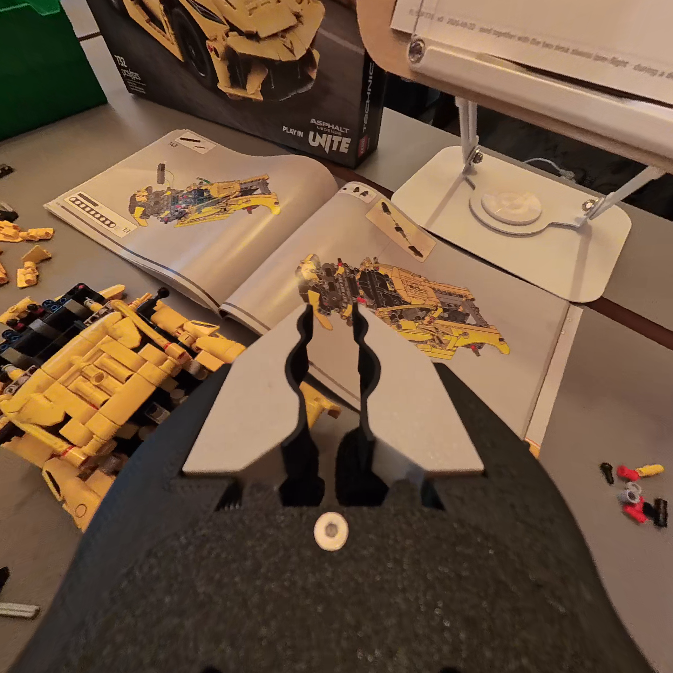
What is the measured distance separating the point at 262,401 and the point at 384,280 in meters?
0.199

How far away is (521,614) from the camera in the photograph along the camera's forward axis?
0.133 feet

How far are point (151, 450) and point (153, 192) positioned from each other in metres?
0.355

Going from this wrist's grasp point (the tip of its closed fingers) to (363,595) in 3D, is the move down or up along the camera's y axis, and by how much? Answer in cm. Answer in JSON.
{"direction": "down", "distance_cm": 5.4}

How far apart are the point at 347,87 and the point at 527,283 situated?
0.860 feet

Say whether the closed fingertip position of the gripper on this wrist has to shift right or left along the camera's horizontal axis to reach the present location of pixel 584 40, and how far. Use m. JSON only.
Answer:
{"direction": "right", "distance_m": 0.136}

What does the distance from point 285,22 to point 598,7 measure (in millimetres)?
254

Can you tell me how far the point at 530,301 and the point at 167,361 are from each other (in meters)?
0.292

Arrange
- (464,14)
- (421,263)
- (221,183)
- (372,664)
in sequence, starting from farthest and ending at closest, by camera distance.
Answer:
1. (221,183)
2. (421,263)
3. (464,14)
4. (372,664)

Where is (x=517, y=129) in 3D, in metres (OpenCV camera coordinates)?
(1.023, -1.167, 1.593)

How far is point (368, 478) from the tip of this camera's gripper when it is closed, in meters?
0.118

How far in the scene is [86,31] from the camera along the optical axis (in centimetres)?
53.6

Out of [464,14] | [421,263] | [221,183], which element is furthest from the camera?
[221,183]

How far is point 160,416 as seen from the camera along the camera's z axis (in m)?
0.161

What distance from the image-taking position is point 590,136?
0.171 m

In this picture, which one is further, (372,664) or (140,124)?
(140,124)

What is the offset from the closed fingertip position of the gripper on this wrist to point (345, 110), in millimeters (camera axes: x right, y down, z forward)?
(11, -224, 147)

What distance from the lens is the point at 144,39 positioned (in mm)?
348

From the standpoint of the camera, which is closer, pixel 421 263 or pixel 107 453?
pixel 107 453

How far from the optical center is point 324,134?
0.329 m

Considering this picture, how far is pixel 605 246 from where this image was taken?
11.29 inches

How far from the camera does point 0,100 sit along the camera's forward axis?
13.60 inches

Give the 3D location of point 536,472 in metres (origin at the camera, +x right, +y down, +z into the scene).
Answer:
(0.044, 0.030, 0.062)

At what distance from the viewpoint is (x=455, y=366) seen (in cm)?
22.7

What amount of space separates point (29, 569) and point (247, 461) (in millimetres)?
215

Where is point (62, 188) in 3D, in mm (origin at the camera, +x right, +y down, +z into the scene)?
(-316, -171, 326)

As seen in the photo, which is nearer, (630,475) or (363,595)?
(363,595)
